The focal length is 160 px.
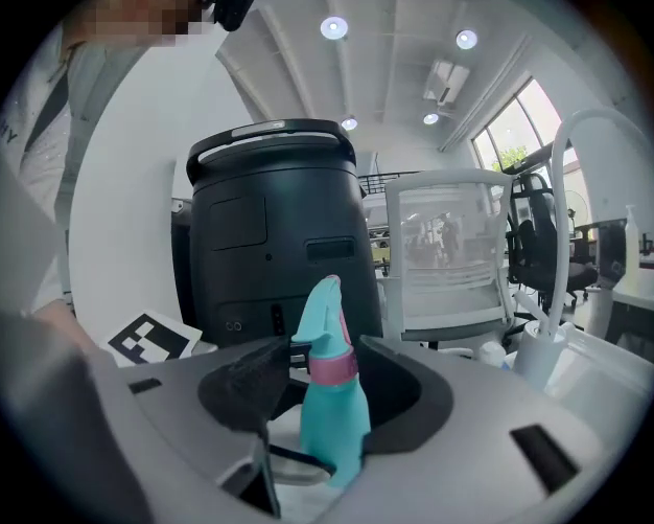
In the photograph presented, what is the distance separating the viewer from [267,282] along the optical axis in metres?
0.34

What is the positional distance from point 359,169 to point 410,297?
592.0 cm

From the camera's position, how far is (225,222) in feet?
1.10

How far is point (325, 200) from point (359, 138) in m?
6.00

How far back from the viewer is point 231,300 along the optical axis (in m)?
0.34

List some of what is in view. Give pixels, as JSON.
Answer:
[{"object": "pink collar", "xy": [332, 367]}]

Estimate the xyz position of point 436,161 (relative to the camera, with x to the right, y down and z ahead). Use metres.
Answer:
(3.810, -3.488, 4.316)

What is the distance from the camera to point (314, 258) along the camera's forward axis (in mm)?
359

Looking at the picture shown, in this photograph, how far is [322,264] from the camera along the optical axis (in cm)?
36.3

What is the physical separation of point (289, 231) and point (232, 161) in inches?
9.93

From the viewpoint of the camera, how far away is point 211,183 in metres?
0.34

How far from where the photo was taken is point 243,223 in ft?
1.11

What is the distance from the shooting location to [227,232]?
1.102 ft

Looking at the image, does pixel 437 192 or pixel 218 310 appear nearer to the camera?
pixel 218 310

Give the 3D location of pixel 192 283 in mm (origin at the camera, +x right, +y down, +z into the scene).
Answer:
(-373, 61, 358)

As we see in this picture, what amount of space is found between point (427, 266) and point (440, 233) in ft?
0.37

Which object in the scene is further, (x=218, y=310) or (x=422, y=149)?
(x=422, y=149)
